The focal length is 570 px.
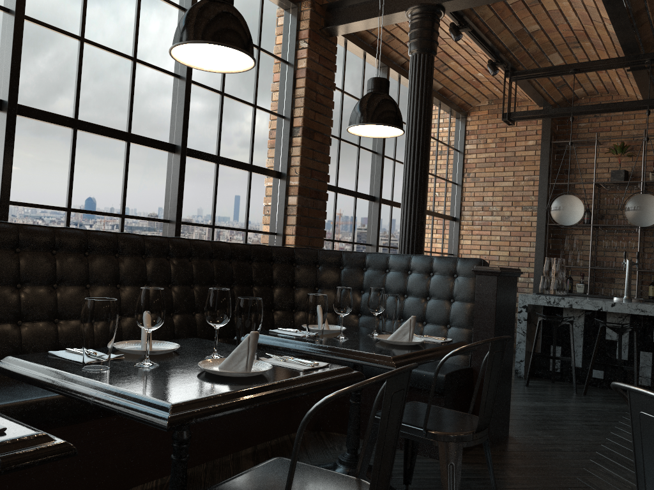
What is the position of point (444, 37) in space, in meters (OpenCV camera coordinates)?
(1.31, -2.31, 6.29)

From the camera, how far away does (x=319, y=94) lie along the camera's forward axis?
5.28 m

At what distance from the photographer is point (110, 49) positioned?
12.2 feet

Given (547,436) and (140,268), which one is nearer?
(140,268)

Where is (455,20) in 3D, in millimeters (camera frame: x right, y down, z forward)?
(1215, -2136, 5375)

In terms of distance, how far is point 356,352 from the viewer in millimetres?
2340

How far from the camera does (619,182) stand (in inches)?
291

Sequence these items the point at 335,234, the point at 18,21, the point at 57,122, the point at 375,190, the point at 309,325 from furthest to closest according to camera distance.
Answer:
the point at 375,190 → the point at 335,234 → the point at 57,122 → the point at 18,21 → the point at 309,325

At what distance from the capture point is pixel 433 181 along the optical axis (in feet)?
26.0

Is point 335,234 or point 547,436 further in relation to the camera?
point 335,234

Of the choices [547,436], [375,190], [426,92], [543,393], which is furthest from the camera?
[375,190]

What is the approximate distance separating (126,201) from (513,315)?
277cm

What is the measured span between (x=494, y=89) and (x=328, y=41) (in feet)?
11.5

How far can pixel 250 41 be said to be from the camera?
6.18ft

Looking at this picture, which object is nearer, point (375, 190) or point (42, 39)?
point (42, 39)

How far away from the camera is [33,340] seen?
8.86 ft

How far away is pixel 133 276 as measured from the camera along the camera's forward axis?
3223mm

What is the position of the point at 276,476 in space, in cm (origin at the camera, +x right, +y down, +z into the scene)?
(-15, 70, 172)

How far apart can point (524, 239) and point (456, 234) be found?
101 cm

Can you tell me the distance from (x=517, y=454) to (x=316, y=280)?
1.79 metres

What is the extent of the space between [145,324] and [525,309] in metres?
5.10

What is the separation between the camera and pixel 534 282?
789 centimetres

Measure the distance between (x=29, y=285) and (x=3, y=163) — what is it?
0.82m
